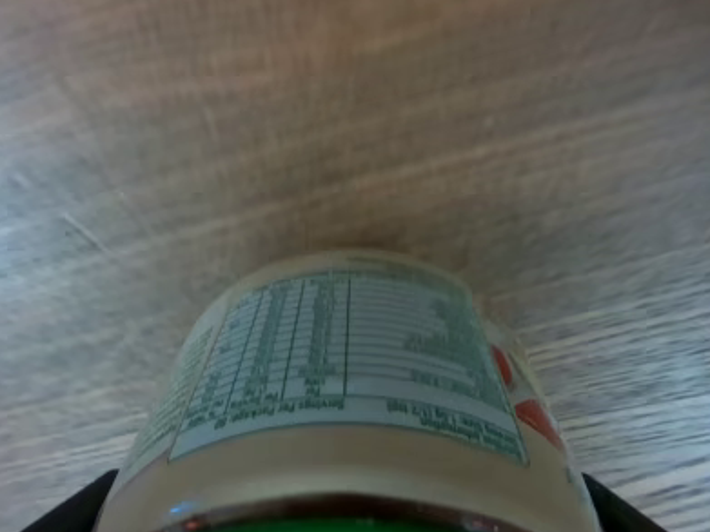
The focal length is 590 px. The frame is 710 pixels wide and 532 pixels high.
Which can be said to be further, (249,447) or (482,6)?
(482,6)

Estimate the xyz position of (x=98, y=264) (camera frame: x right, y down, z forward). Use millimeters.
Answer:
(-60, 0, 138)

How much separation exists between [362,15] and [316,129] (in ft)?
0.085

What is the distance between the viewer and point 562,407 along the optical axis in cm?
14.7

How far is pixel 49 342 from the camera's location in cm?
14.2

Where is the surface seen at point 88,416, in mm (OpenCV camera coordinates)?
(-67, 38, 146)

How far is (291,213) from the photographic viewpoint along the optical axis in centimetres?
13.6

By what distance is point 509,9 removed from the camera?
12.8 centimetres

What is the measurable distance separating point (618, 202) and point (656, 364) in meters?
0.042

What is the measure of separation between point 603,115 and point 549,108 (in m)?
0.013

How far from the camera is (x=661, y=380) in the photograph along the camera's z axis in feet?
0.478

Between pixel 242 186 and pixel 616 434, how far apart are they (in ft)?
0.366

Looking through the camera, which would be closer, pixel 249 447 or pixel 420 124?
pixel 249 447

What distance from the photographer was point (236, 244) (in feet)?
0.451

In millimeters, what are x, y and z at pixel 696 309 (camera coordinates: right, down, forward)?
(83, 11, 142)

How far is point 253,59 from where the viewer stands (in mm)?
130

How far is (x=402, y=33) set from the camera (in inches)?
5.07

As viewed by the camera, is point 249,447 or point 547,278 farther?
point 547,278

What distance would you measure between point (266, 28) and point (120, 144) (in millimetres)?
41

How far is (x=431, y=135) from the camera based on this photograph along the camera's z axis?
0.133m

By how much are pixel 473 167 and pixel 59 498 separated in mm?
134
